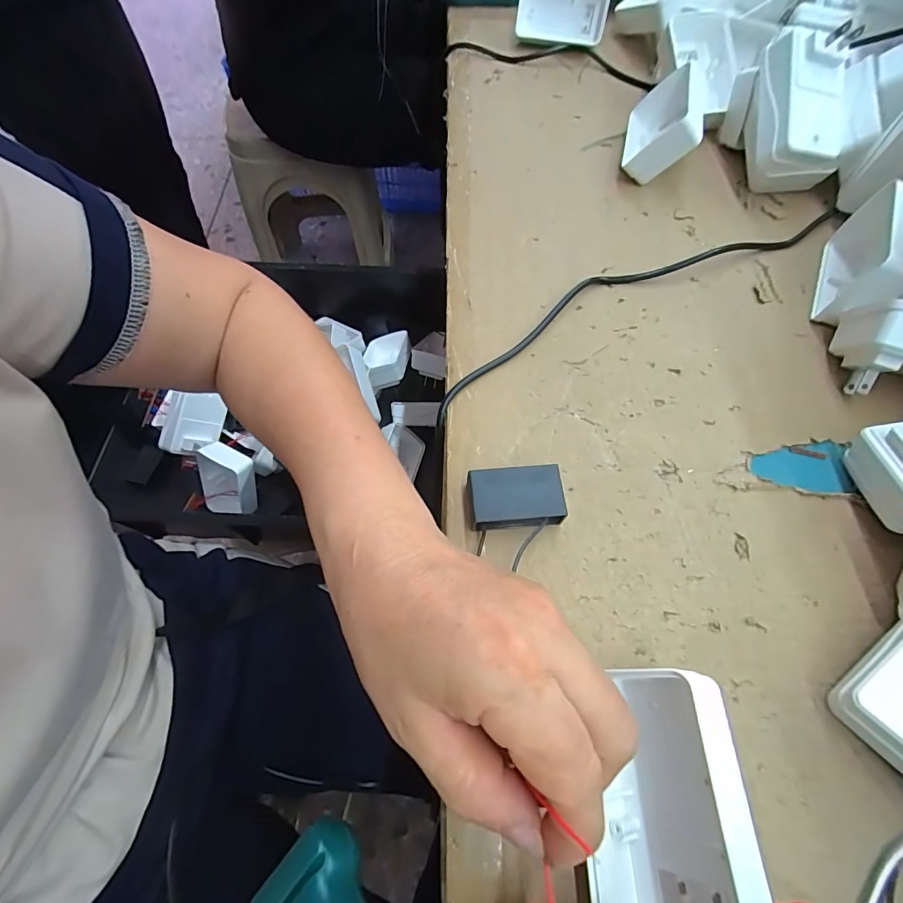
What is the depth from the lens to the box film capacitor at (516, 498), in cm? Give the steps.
Opposite edges: (467, 501), (563, 492)
Real span across the line of sight ~ 5.1 cm
Apparent span = sqrt((563 - 467)**2 + (501 - 492)**2) = 96 px
Focal length ~ 450 px
Depth = focal length * real span / apparent span = 450 * 5.1 / 96 = 23.9 cm
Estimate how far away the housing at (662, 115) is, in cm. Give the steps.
Opposite edges: (620, 163), (704, 96)
Real span across the line of sight ~ 8.8 cm
Apparent span = sqrt((704 - 620)**2 + (163 - 96)**2) = 107 px
Depth = focal length * real span / apparent span = 450 * 8.8 / 107 = 37.0 cm
